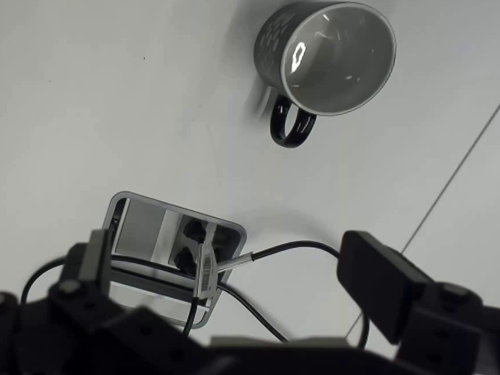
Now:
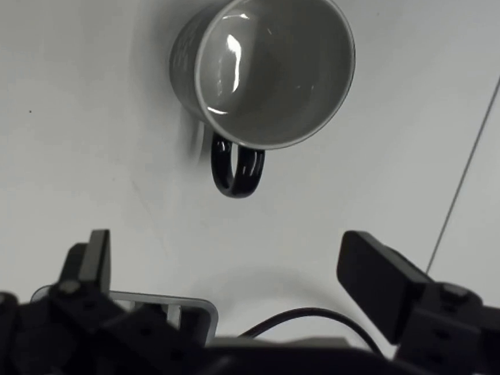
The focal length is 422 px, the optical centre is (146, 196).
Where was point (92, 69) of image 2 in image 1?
[198, 33]
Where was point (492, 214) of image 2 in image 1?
[473, 201]
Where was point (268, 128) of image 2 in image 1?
[321, 100]
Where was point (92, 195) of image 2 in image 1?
[175, 129]
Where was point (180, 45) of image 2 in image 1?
[271, 28]
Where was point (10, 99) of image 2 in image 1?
[133, 45]
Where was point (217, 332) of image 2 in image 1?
[242, 251]
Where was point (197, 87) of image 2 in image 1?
[283, 62]
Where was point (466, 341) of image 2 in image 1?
on the gripper
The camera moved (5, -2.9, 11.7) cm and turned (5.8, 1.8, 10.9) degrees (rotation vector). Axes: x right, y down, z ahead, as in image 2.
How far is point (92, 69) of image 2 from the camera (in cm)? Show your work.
Same point in image 1: (198, 33)
Lens distortion: small
Corrected for the turn = (198, 33) rotated by (-5.8, -1.8, -10.9) degrees = (157, 75)
Parallax in x = 157 - 92 = 65 px
Pixels from centre = 157 - 146 = 11 px
Depth = (focal length * move right - pixels from centre * move ahead) / parallax = (422 * 5 - 11 * 11.7) / 65 = (2110 - 128.7) / 65 = 1981.3 / 65 = 30.5 cm
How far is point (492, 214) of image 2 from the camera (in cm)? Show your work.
Same point in image 1: (473, 201)
Lens distortion: small
Corrected for the turn = (473, 201) rotated by (-5.8, -1.8, -10.9) degrees = (451, 184)
Parallax in x = 451 - 492 = -41 px
Pixels from centre = 451 - 146 = 305 px
Depth = (focal length * move right - pixels from centre * move ahead) / parallax = (422 * 5 - 305 * 11.7) / (-41) = (2110 - 3568.5) / (-41) = -1458.5 / (-41) = 35.6 cm
